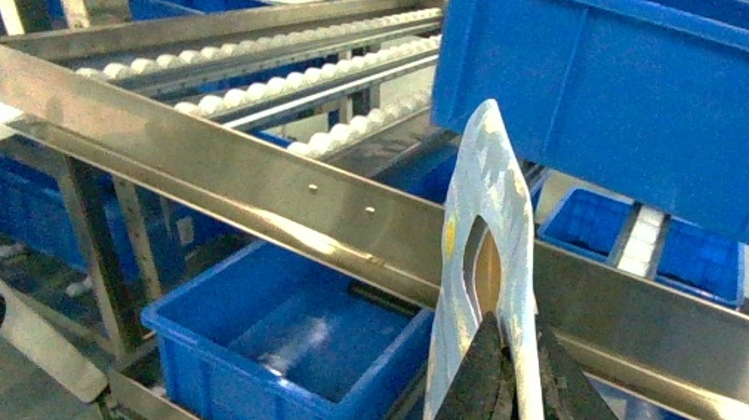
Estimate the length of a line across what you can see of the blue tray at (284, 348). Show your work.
Actual size ≈ 37.4 cm
Opposite edges: (177, 289), (390, 406)
Size in the image = √((390 − 177)² + (406 − 289)²) = 243 px
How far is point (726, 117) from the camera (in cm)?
49.7
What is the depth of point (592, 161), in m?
0.562
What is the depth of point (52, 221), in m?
1.132
